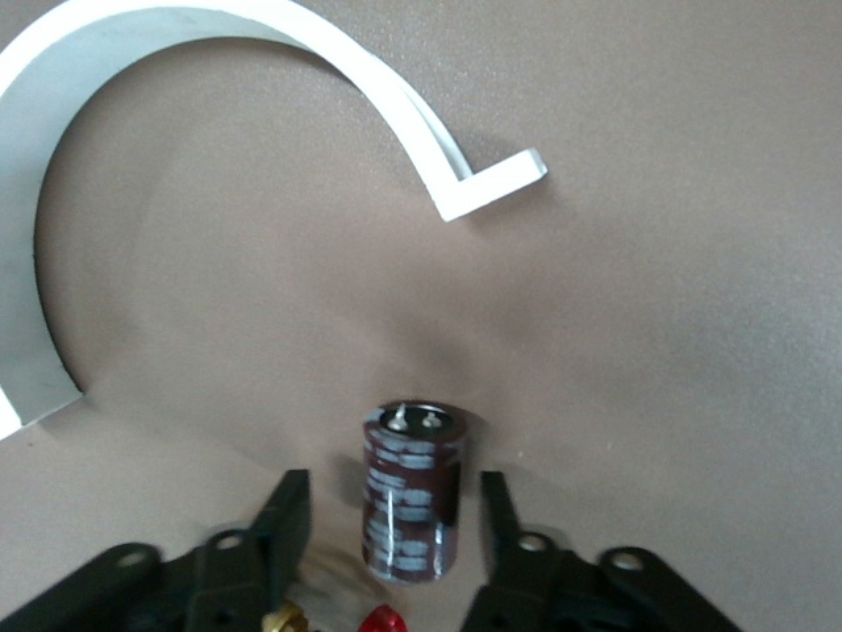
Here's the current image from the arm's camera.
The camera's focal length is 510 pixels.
Input: Rotate this image 180 degrees: would the curved white strip then appear higher than the dark brown capacitor?
Output: no
Input: From the camera's viewpoint, should the curved white strip be moved left or right to close the sideways gap to the dark brown capacitor?
Output: right
Input: Keeping the curved white strip visible while masking the dark brown capacitor, from which side of the image should a card slide in: left or right?
Output: right
